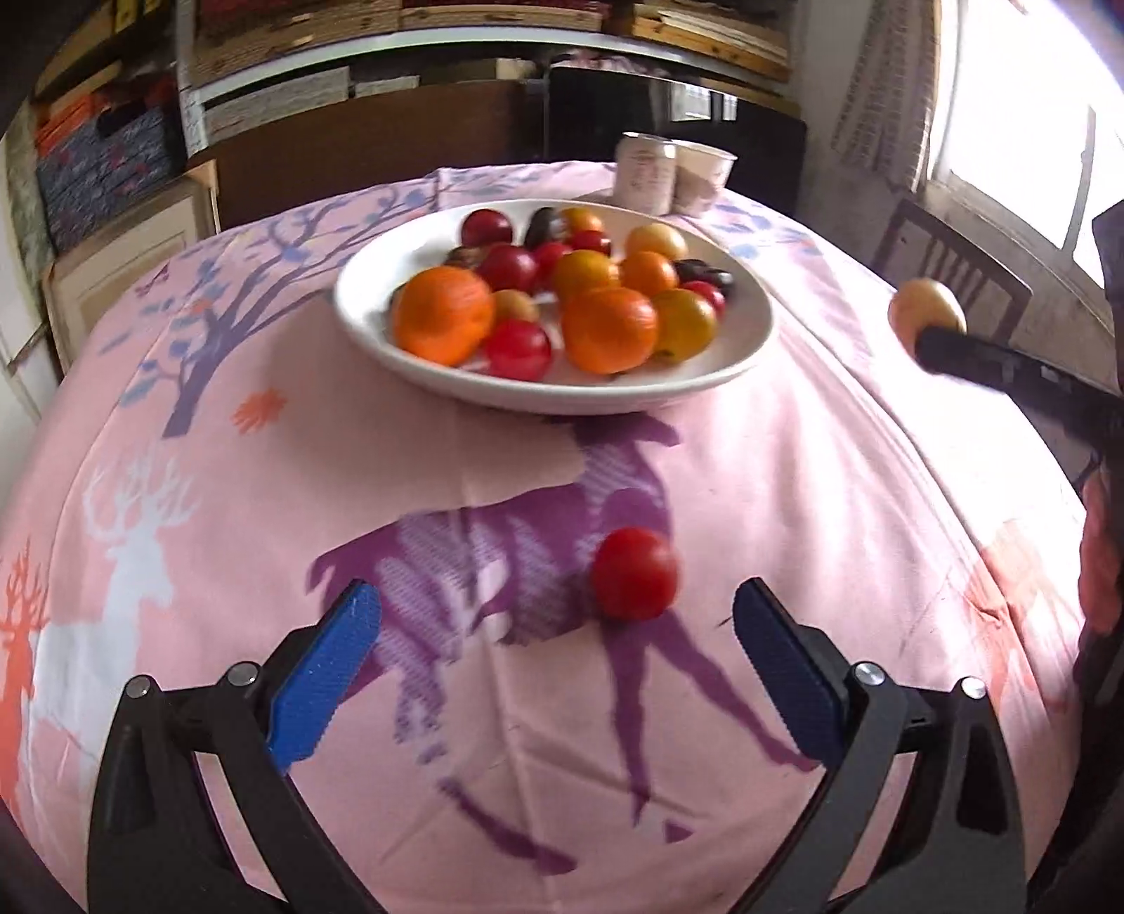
**Looking from the camera, where would a wedge on the red tomato seen at 634,576 stop it from drifting sideways into the small orange seen at 442,316, right or left?**
Left

**Which side of the frame, right or left, would you cut away to lose the red tomato seen at 634,576 while keeping the small orange seen at 442,316?**
Right

